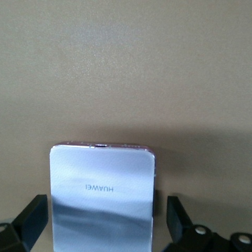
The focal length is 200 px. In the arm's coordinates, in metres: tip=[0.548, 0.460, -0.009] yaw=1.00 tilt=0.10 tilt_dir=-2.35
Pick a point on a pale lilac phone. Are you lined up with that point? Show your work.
Pale lilac phone: at (103, 197)
Spot straight below the gripper: (109, 200)
Offset right in the picture ≈ 0.000 m
Offset up in the picture ≈ 0.013 m
Picture right, in the arm's axes = (cos(yaw), sin(yaw)) = (cos(1.00), sin(1.00)) = (0.540, 0.841)
Picture up, in the arm's axes = (-sin(yaw), cos(yaw)) = (-0.841, 0.540)
Move = offset right * picture right + offset up * picture up = 0.000 * (0.540, 0.841) + 0.013 * (-0.841, 0.540) = (-0.011, 0.007) m
New position = tip + move = (0.548, 0.460) + (-0.011, 0.007) = (0.537, 0.467) m
Distance to move = sqrt((-0.011)^2 + 0.007^2) = 0.013 m
Lined up (within 0.02 m)? 0.013 < 0.02, so yes
